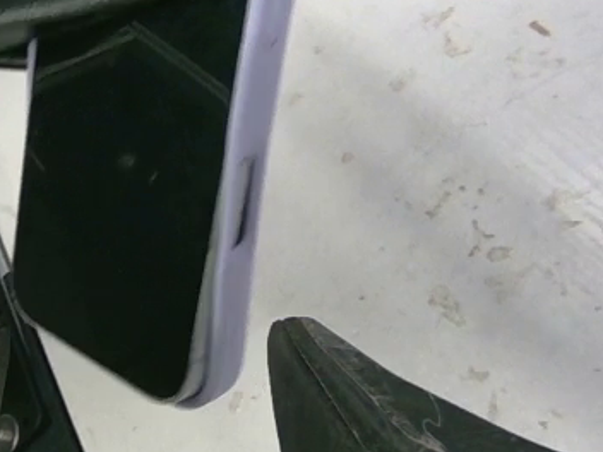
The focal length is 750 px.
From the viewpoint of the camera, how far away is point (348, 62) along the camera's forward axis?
1.442 feet

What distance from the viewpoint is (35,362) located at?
0.494m

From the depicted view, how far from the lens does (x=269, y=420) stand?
391mm

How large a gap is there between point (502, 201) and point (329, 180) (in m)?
0.094

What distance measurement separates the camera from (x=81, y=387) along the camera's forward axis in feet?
1.538

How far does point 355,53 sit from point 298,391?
33.9 centimetres

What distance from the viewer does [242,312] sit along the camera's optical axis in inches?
6.40

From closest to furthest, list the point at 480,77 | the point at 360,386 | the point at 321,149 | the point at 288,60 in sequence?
1. the point at 360,386
2. the point at 480,77
3. the point at 321,149
4. the point at 288,60

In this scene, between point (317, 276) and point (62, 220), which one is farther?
point (317, 276)

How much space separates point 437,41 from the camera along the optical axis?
0.413 m

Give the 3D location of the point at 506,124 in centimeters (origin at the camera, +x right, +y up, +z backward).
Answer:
(9.4, 4.8, -37.8)

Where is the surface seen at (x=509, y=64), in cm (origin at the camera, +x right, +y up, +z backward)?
(9.8, 7.8, -38.7)

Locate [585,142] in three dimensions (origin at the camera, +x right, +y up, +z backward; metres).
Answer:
(0.121, 0.036, -0.355)

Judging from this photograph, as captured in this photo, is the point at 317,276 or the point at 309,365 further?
the point at 317,276

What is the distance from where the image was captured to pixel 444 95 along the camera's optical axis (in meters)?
0.400

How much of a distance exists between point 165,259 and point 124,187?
2.0cm

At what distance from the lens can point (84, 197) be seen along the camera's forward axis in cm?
17.6

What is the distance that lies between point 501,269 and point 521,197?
3.4 centimetres

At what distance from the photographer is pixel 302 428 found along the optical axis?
122 mm

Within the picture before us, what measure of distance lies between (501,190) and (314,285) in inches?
4.04

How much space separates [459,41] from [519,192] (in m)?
0.092

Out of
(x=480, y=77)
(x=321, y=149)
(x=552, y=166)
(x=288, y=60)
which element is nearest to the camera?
(x=552, y=166)

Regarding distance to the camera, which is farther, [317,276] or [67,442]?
[67,442]
